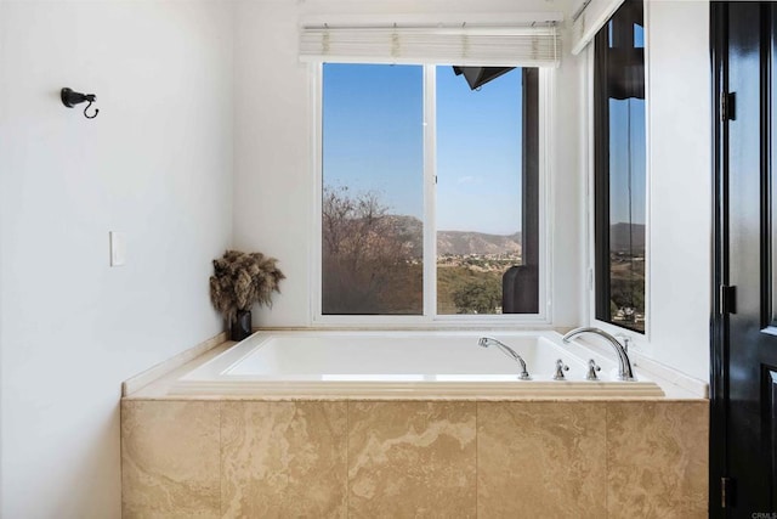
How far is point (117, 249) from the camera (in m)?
1.468
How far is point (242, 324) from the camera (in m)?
2.395
